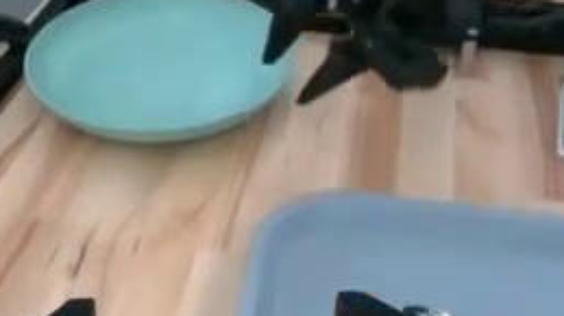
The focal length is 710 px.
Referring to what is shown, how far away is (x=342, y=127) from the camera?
64.2 centimetres

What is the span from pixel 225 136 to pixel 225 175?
0.171ft

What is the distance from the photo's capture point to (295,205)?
0.526 metres

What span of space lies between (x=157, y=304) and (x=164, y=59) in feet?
1.022

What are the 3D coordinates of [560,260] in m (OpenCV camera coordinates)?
(0.189, 0.072, 0.527)

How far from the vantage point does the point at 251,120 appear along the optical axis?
0.639 metres

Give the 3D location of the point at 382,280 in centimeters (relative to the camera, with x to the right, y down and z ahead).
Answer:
(6.6, 8.4, 50.0)

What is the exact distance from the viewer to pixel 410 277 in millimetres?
504

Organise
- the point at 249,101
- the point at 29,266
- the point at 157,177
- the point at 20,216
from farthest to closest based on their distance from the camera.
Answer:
the point at 249,101, the point at 157,177, the point at 20,216, the point at 29,266

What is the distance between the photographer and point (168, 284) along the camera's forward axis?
0.484m

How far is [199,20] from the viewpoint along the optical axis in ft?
2.448

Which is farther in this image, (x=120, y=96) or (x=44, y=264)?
(x=120, y=96)

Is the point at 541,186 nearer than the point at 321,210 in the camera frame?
No

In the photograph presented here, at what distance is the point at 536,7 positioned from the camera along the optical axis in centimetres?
77.4

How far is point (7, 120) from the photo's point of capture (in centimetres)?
61.6

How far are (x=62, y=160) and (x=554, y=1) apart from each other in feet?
1.731

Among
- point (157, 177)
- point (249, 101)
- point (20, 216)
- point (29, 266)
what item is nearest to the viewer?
point (29, 266)

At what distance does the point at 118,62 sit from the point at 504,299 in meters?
0.416

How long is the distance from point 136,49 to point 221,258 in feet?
0.987

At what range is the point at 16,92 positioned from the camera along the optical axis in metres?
0.651

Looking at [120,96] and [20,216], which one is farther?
[120,96]

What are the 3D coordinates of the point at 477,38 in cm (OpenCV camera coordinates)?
(18.7, -11.6, 75.2)

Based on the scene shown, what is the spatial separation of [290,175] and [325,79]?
0.281ft
